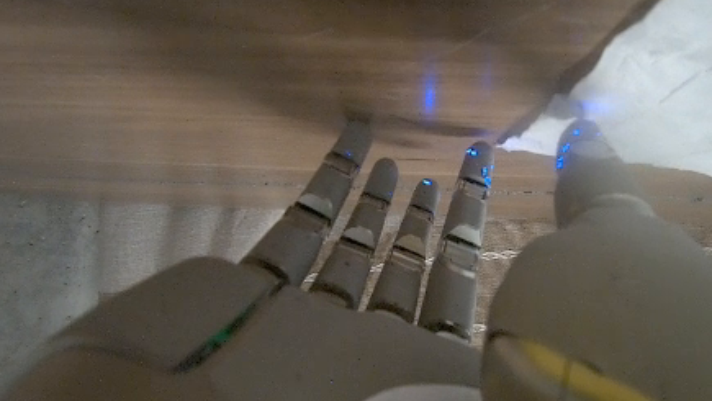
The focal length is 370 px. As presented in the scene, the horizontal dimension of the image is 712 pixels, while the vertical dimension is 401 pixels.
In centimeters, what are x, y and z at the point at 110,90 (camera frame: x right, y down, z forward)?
(-9.0, -3.7, 15.9)

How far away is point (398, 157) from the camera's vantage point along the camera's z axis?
0.224 m

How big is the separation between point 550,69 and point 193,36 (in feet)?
0.331

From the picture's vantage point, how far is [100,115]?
7.60 inches

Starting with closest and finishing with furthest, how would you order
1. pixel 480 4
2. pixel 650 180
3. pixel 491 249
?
pixel 480 4 < pixel 650 180 < pixel 491 249

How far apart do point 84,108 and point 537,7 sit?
189 mm

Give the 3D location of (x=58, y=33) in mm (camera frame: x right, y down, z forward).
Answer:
(-79, -41, 119)

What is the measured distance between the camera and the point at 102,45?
4.83 inches

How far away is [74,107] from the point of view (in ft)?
0.604

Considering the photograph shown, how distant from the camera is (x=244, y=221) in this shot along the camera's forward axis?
60.6cm

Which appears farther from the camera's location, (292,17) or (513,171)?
(513,171)

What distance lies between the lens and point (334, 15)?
0.304 ft

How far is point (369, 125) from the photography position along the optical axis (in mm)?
166

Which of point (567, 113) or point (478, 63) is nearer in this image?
point (478, 63)

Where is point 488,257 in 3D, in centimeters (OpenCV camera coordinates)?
(22.1, 8.8, 57.2)

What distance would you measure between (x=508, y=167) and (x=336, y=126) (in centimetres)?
12.2

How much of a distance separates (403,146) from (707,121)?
0.133m

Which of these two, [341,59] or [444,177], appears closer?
[341,59]

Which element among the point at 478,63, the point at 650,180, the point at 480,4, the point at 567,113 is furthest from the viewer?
the point at 650,180

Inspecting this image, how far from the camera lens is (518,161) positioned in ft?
0.696

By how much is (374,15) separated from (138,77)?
0.095 meters

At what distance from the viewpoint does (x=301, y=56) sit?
11.5 cm

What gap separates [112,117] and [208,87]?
7.6cm
